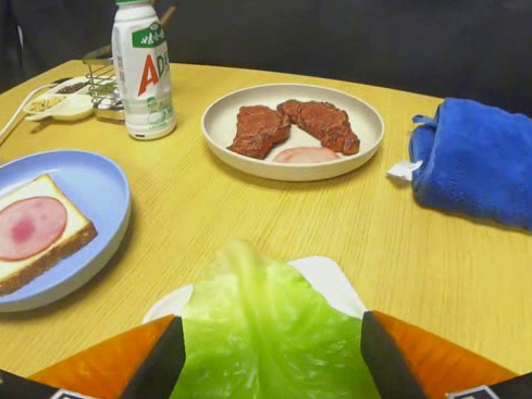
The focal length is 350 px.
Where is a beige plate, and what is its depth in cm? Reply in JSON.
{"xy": [269, 94], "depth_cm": 42.8}
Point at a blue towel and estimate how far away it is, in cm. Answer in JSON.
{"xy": [500, 175], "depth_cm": 25.3}
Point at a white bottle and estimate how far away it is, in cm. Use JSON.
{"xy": [138, 34], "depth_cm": 31.6}
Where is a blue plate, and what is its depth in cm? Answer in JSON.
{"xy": [89, 178], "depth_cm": 30.5}
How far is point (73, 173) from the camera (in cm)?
31.0
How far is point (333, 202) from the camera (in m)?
0.292
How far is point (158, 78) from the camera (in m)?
0.356
